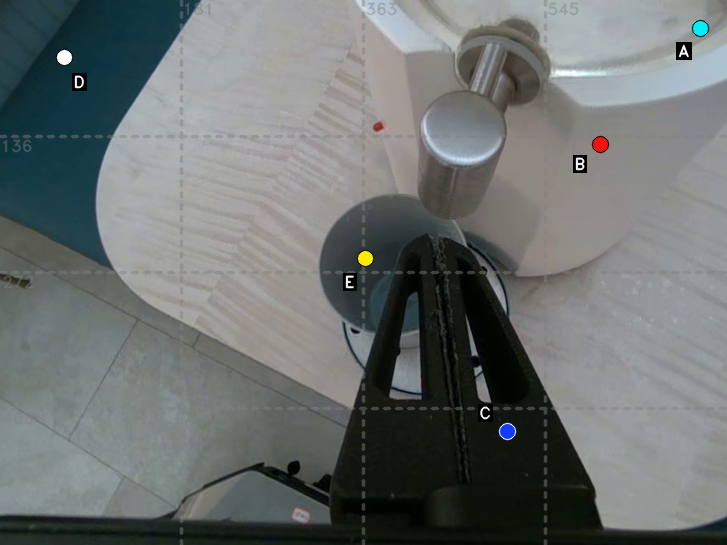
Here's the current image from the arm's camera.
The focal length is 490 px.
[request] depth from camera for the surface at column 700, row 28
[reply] 16.3 cm
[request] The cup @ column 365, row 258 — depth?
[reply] 27.6 cm
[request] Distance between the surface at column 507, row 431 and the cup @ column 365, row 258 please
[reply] 20.4 cm
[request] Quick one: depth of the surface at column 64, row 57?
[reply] 96.6 cm
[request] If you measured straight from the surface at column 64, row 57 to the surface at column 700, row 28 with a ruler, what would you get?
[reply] 111.6 cm
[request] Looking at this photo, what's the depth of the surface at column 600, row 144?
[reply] 18.6 cm
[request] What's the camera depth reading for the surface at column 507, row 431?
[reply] 7.5 cm
